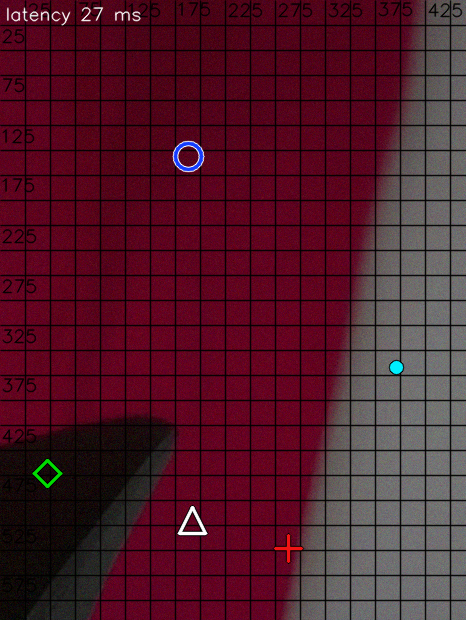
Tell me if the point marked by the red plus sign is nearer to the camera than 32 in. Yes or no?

yes

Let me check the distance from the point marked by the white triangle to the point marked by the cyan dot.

4.1 in

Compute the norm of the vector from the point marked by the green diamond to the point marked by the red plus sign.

9.7 in

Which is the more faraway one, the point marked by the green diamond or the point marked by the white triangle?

the point marked by the white triangle

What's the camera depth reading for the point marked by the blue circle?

12.5 in

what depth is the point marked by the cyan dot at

13.7 in

